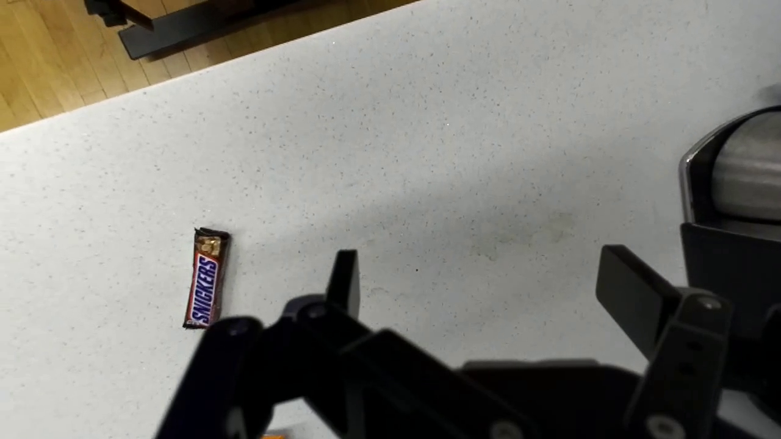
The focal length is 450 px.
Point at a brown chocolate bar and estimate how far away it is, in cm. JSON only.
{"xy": [207, 281], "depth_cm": 47.4}
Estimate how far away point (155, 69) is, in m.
1.215
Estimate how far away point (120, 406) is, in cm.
51.0
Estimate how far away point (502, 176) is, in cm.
52.8
